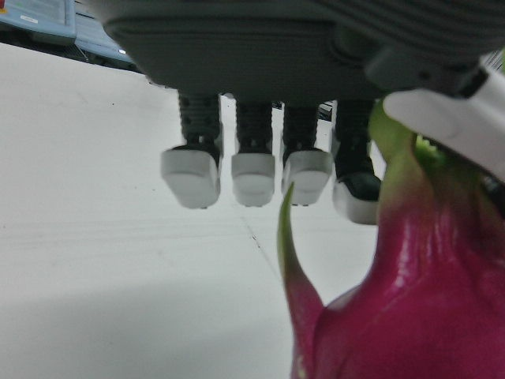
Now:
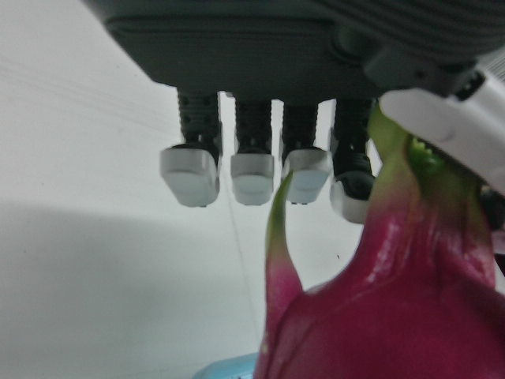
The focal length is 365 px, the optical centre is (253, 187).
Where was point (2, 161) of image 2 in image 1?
[68, 335]
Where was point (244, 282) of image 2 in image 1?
hidden
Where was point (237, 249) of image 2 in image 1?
hidden
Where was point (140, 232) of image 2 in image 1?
[215, 355]
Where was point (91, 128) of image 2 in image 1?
[134, 262]
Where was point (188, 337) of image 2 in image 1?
out of view
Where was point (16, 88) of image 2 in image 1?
[56, 251]
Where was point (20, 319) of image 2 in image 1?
out of view
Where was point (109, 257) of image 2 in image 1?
out of view
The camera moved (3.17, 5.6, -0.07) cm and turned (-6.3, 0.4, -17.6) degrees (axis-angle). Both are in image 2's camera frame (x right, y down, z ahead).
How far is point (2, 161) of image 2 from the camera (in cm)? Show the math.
In image 1: (68, 335)
Lens distortion: small
With the camera's turn undone = (68, 335) rotated by (6.3, -0.4, 17.6) degrees = (41, 231)
Parallax in y = 231 - 161 = 70 px
Pixels from centre = 231 - 187 = 44 px
Depth = (focal length · move down - pixels from centre · move ahead) / parallax = (365 · 5.6 - 44 · (-0.07)) / 70 = (2044 - (-3.08)) / 70 = 2047.08 / 70 = 29.2 cm
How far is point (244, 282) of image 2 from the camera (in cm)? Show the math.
In image 1: hidden, so can't triangulate
Depth by eye ≈ 40.3 cm
